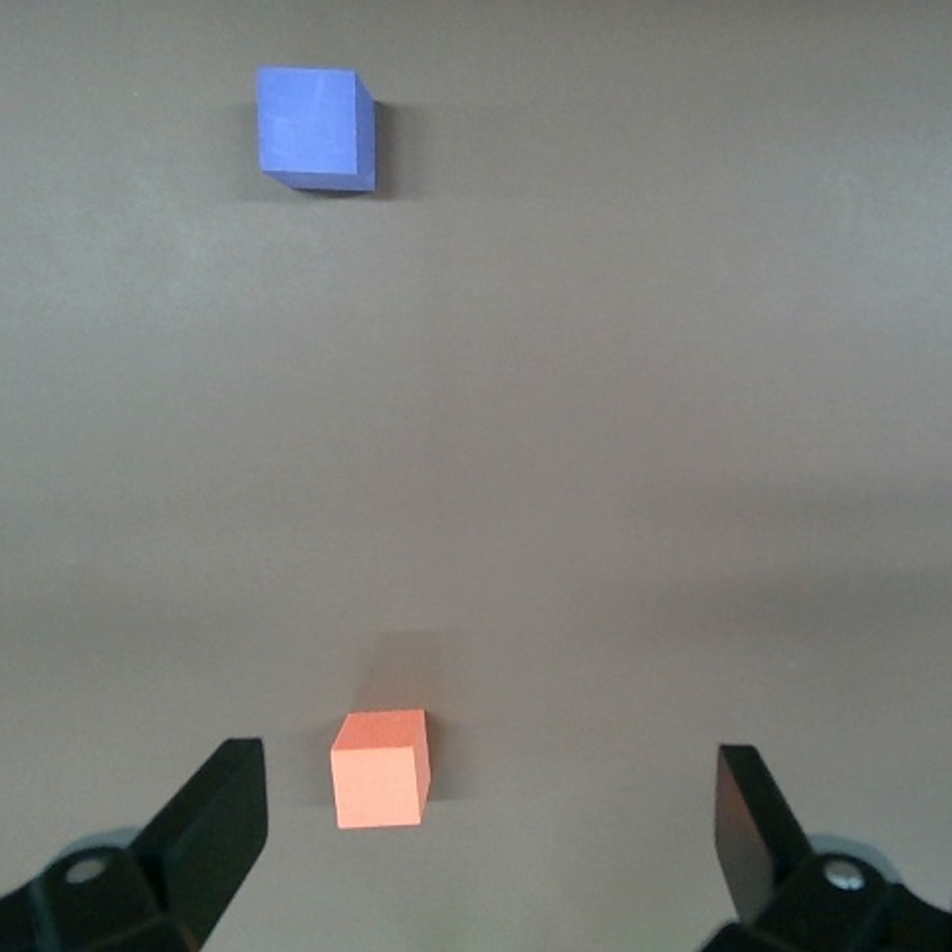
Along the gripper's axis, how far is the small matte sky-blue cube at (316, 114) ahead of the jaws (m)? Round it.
0.33 m
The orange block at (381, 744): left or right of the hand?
left
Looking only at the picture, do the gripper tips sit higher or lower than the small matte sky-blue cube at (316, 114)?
lower
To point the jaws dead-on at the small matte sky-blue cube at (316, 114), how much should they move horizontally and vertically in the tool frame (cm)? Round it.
13 cm to the left, 25 cm up
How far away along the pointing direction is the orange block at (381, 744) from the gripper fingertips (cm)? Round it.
38 cm
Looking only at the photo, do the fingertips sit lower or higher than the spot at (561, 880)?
higher
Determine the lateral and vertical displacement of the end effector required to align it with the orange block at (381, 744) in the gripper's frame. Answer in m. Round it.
0.11 m to the left, 0.18 m down
